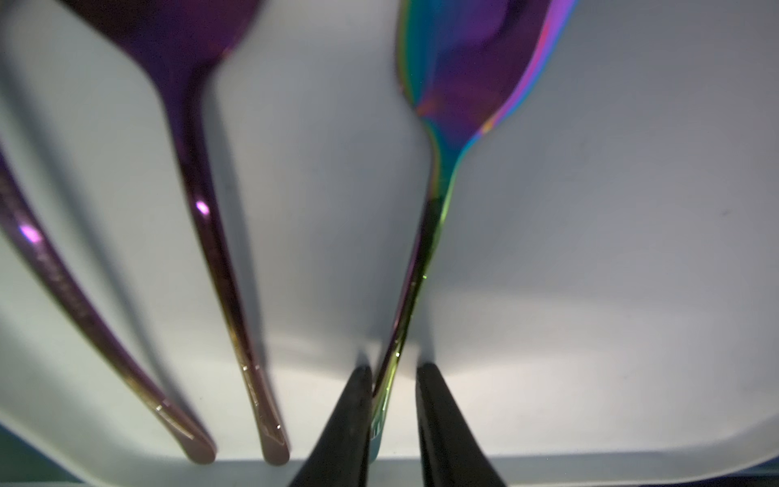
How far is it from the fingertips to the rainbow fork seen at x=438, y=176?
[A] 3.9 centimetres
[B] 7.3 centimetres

B

